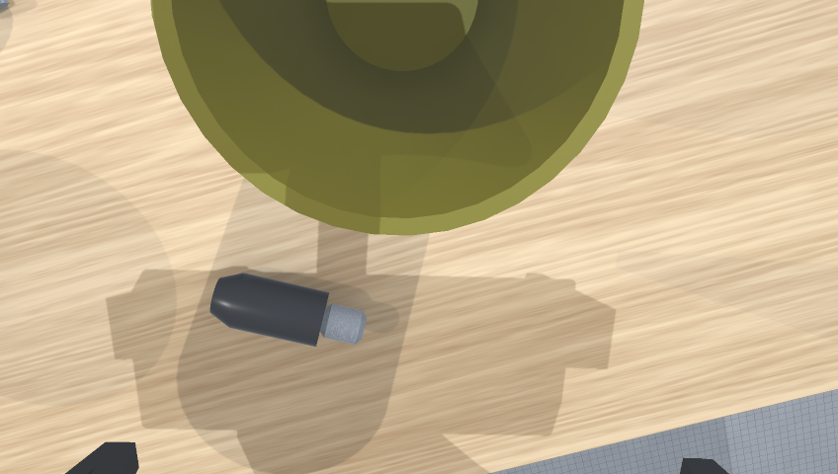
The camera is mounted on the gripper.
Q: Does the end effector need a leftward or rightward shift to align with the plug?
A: Confirmed: left.
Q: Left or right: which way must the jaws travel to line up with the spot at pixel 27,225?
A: Left for the spot at pixel 27,225.
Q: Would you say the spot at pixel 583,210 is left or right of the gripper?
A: Right, that's it.
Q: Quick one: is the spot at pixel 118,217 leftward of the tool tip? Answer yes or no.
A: Yes
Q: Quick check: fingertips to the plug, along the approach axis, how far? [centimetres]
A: Approx. 10.3cm.
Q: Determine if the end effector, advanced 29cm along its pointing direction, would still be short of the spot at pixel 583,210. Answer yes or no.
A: No
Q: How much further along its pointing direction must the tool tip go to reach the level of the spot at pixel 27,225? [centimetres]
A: 11.9cm ahead.
